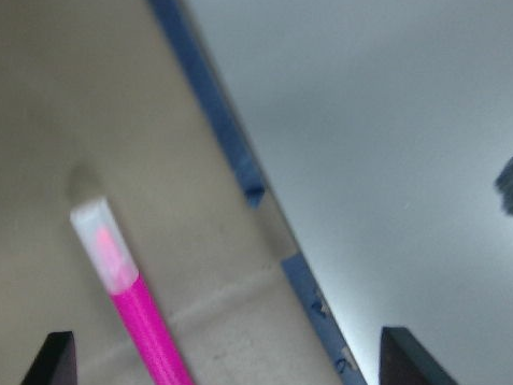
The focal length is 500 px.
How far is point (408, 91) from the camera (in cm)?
19.3
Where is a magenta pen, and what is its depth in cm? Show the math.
Location: (93, 220)
Edge pixels: (123, 321), (155, 305)
Apparent size = √((155 − 123)² + (321 − 305)²) = 36 px
Physical size ≈ 1.6 cm
Depth = focal length × physical size ÷ apparent size = 500 × 1.6 ÷ 36 = 22.2 cm
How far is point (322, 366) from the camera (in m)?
0.237
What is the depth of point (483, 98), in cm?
19.6
